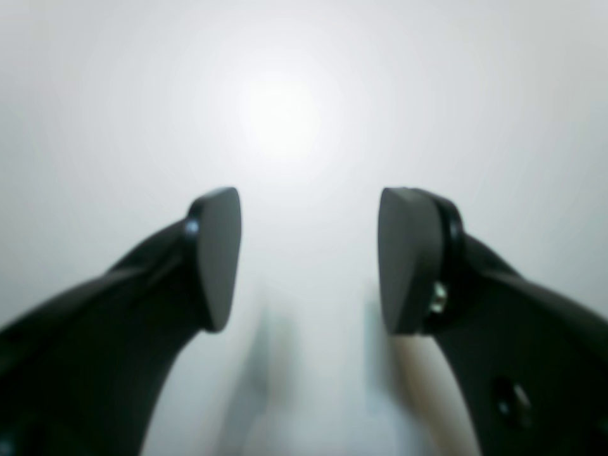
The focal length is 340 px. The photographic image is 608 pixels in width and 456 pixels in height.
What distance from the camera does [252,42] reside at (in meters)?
0.202

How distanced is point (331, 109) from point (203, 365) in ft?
0.505

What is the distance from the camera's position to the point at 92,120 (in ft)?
0.675

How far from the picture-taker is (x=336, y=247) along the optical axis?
7.13 inches

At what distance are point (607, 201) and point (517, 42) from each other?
0.321ft

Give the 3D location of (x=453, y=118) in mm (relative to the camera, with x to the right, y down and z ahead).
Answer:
(81, -59, 184)

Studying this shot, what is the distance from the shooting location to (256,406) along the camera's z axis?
6.91 inches

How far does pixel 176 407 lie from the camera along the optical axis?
0.179 metres

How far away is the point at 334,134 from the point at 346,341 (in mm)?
110

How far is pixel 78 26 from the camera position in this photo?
8.50 inches

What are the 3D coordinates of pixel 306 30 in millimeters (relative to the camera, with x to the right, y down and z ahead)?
(1, -114, 200)

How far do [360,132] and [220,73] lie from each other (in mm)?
89

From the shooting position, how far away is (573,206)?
0.172 metres

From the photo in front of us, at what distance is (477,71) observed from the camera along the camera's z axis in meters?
0.186

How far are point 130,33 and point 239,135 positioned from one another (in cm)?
9.7

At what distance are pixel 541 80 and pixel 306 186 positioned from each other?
0.456ft

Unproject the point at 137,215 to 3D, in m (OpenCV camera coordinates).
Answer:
(-0.093, -0.007, 0.195)

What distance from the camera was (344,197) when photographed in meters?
0.184
